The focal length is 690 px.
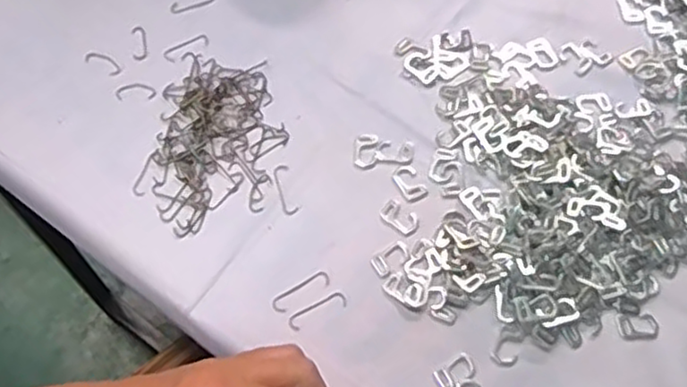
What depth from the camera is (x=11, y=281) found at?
130.2 cm

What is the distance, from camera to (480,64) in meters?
0.619

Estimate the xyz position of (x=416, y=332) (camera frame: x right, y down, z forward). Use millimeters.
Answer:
(54, 104, 509)

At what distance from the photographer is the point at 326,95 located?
1.959 feet

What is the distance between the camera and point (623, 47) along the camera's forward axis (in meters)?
0.637

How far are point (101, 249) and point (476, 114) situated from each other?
0.326 meters

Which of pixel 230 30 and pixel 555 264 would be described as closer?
pixel 555 264

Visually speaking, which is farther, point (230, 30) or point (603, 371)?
point (230, 30)

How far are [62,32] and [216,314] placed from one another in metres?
0.297

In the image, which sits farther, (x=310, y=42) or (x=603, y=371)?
(x=310, y=42)

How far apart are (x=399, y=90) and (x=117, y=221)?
0.261 metres

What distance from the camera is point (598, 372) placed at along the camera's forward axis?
19.78 inches

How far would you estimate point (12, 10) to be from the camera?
614 mm

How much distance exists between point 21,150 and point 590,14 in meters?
0.517

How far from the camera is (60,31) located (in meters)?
0.609

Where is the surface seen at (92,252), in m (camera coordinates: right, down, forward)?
(-0.193, 0.045, 0.520)

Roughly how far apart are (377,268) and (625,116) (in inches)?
10.22

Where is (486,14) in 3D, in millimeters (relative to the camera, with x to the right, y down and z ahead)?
(130, -162, 641)

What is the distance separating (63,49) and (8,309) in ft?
2.839

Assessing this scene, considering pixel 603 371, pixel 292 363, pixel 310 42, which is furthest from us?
pixel 310 42

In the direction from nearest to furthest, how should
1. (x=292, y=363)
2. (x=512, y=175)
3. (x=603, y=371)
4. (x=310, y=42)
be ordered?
(x=292, y=363), (x=603, y=371), (x=512, y=175), (x=310, y=42)

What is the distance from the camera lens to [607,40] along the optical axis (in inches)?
25.19

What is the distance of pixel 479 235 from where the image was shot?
53.6cm
